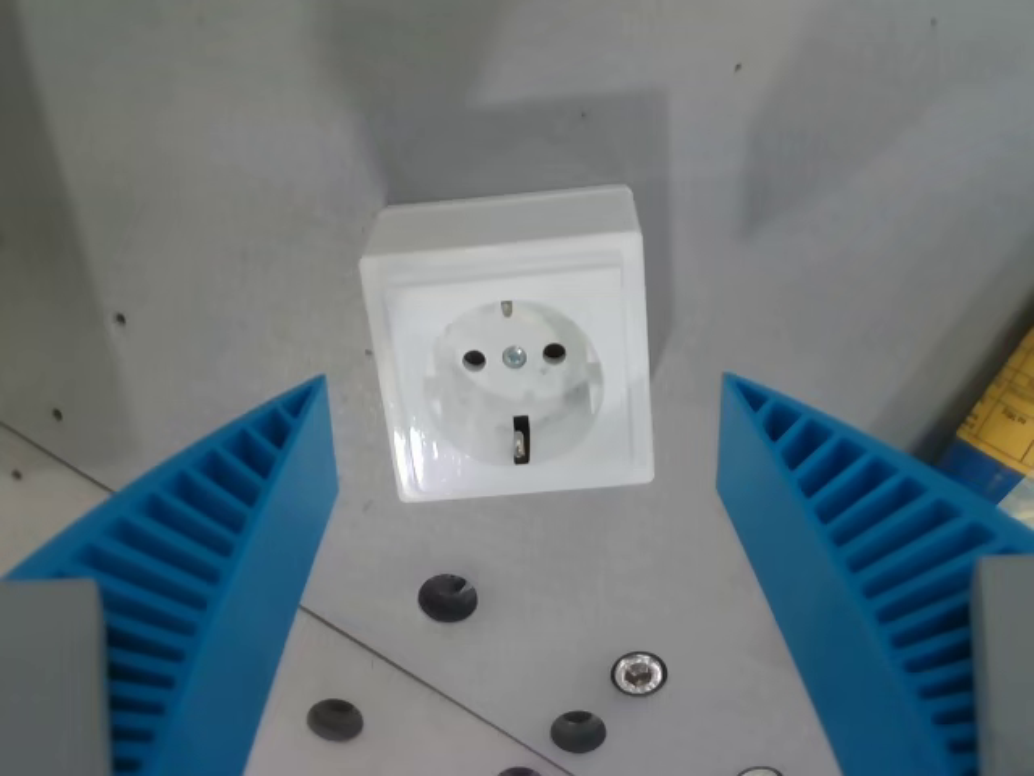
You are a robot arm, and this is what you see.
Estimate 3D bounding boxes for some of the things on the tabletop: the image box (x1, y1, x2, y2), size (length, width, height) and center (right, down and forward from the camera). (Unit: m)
white power socket: [360, 186, 654, 501], [0.062, 0.060, 0.049], [0.000, -0.013, 0.239] m

